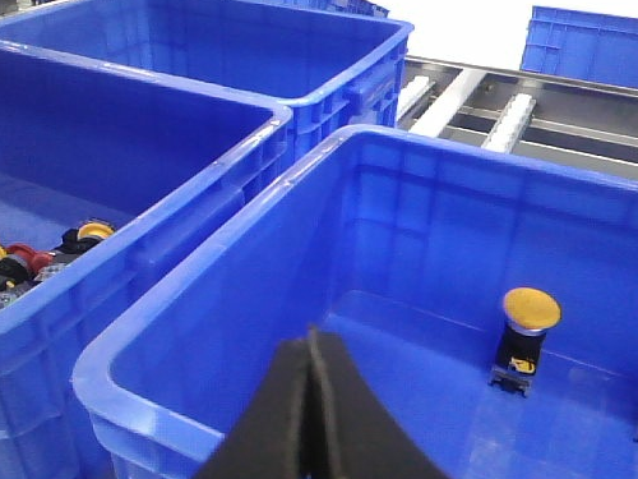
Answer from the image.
depth from camera for pixel (435, 60) -> About 112.4 centimetres.
From this vantage point, how far off is pixel (556, 457)? -> About 44.5 centimetres.
How far from the camera would you say pixel (417, 76) is? -> About 113.3 centimetres.
Camera-to-pixel (521, 124) range? -> About 98.8 centimetres.
